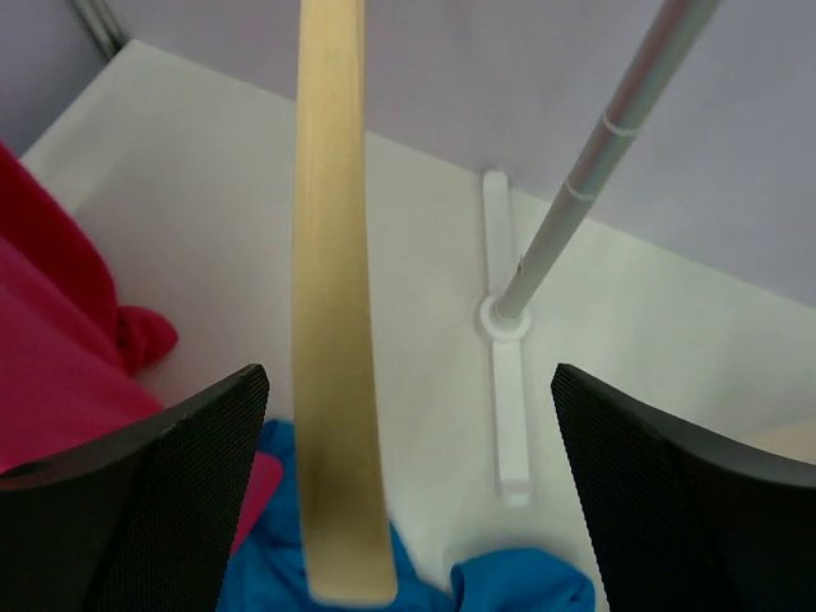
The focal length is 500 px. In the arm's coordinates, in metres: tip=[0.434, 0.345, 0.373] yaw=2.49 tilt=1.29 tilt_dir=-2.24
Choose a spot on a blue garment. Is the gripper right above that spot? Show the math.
Blue garment: pixel (264, 579)
Where the gripper would land: (385, 484)
Offset right in the picture ≈ -0.096 m
Offset up in the picture ≈ -0.077 m
Picture right, in the arm's axes = (cos(yaw), sin(yaw)) = (cos(2.49), sin(2.49)) = (-0.795, 0.606)
Picture up, in the arm's axes = (-sin(yaw), cos(yaw)) = (-0.606, -0.795)
Move = offset right × picture right + offset up × picture up = -0.096 × (-0.795, 0.606) + (-0.077) × (-0.606, -0.795) = (0.123, 0.003) m
New position = tip + move = (0.434, 0.345) + (0.123, 0.003) = (0.557, 0.348) m
Distance to move = √(0.123² + 0.003²) = 0.123 m
Lined up (within 0.02 m)? 0.123 ≥ 0.02, so no
